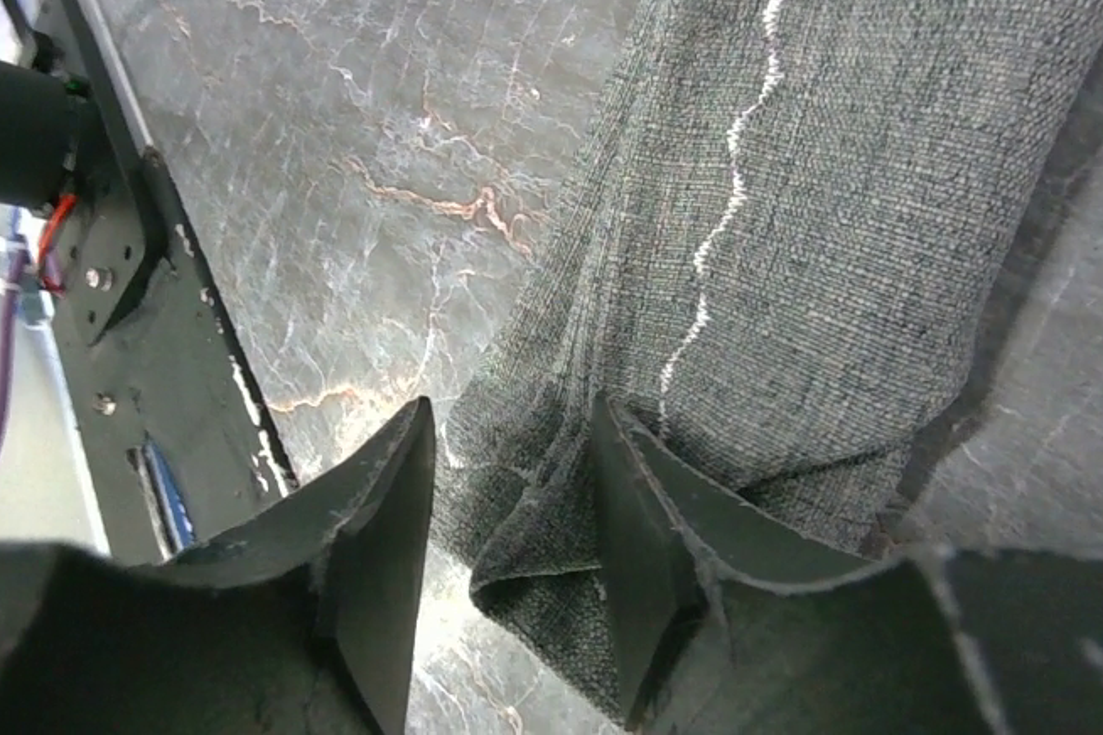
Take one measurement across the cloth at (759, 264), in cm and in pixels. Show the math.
Real size ≈ 8.3 cm
Edge pixels: (570, 179), (968, 359)
Apparent size = √((968 − 570)² + (359 − 179)²) = 437 px
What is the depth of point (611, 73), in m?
0.157
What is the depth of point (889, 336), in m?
0.119
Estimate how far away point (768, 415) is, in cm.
13.0
